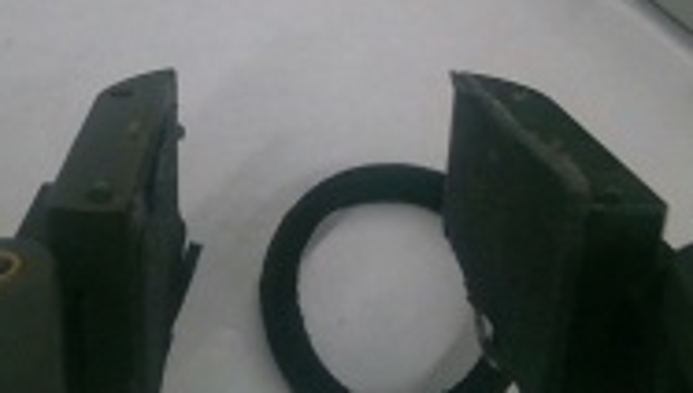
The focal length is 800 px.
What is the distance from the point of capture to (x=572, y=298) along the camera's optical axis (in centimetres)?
7.8

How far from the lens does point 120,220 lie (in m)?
0.069

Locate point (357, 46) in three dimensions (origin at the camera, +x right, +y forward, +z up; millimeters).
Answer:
(2, 153, 29)

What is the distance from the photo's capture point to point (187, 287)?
130 millimetres

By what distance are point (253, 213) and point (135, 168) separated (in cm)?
6.2

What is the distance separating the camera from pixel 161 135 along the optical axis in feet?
0.281

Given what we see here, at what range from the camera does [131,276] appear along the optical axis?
0.070m

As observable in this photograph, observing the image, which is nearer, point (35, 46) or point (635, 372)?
point (635, 372)

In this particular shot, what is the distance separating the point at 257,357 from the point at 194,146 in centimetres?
3.7

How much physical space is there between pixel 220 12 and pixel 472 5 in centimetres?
5.1

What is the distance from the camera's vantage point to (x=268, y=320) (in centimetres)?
13.0

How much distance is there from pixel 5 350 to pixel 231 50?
0.313 ft

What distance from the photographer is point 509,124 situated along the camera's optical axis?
92 mm

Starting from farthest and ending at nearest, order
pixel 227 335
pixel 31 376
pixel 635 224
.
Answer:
pixel 227 335
pixel 635 224
pixel 31 376

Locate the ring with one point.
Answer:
(353, 302)

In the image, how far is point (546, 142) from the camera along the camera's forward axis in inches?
3.43

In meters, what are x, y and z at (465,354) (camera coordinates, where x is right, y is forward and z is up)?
(0.019, 0.140, -0.026)

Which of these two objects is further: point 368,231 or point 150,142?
point 368,231
